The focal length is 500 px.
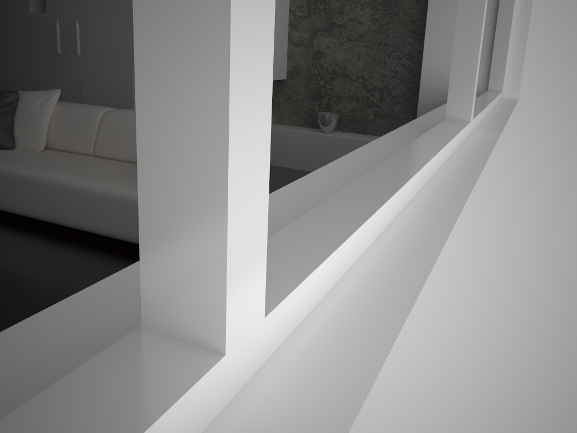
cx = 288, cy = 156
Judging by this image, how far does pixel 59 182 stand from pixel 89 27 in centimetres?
350

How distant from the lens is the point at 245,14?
0.44 m

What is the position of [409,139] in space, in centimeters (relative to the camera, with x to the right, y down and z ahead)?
(50, -7, 205)

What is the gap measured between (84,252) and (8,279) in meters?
0.43

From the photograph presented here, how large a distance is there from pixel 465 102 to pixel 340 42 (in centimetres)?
283

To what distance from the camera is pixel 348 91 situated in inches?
194

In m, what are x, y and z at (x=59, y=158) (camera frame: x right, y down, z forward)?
(-1.62, 0.01, 3.51)

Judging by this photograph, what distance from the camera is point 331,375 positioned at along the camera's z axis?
0.57m

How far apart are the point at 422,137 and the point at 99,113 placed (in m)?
2.69

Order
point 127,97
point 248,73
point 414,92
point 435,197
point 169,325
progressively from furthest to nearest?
1. point 127,97
2. point 414,92
3. point 435,197
4. point 169,325
5. point 248,73

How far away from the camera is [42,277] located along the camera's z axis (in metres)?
2.58

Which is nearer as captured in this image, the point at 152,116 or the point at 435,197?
the point at 152,116

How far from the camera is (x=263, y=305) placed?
1.84ft

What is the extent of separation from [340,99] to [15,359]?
456 centimetres

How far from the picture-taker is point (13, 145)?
12.2 ft

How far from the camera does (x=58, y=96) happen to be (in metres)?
3.86

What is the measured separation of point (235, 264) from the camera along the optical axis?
1.61 feet

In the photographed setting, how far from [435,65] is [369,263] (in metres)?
3.68

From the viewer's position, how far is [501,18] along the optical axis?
3.89 m

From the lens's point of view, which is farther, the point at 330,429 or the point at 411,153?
the point at 411,153

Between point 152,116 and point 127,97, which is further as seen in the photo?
point 127,97

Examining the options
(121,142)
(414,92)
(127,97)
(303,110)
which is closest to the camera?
(121,142)

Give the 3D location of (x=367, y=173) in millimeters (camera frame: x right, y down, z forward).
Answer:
(195, 42, 1230)
